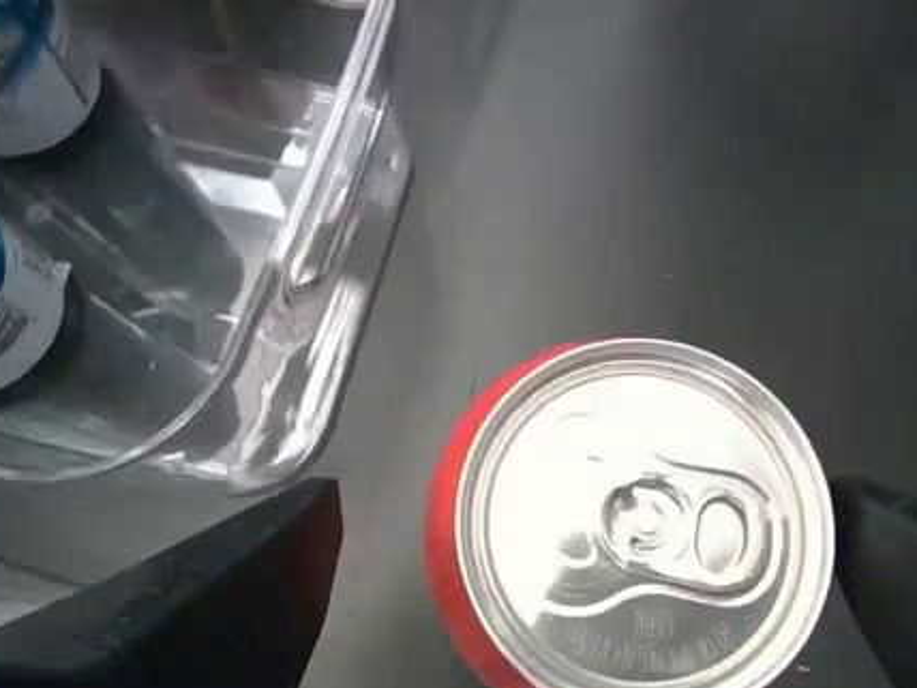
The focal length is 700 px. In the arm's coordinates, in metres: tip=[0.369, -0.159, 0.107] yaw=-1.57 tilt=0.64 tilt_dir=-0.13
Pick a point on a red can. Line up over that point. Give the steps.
Red can: pixel (630, 543)
Spot straight below the gripper: (588, 512)
Error right in the image ≈ 0.004 m
Error up in the image ≈ -0.005 m
Image right, in the arm's axes = (cos(yaw), sin(yaw)) = (cos(-1.57), sin(-1.57)) = (0.001, -1.000)
Image up, in the arm's axes = (-sin(yaw), cos(yaw)) = (1.000, 0.001)
Move = error right · image right + error up · image up = 0.004 · (0.001, -1.000) + (-0.005) · (1.000, 0.001) = (-0.005, -0.004) m
Goal = tip + move = (0.369, -0.159) + (-0.005, -0.004) = (0.364, -0.163) m
Distance to move = √((-0.005)² + (-0.004)²) = 0.006 m
Lined up before the move (within 0.02 m)? 0.006 < 0.02, so yes
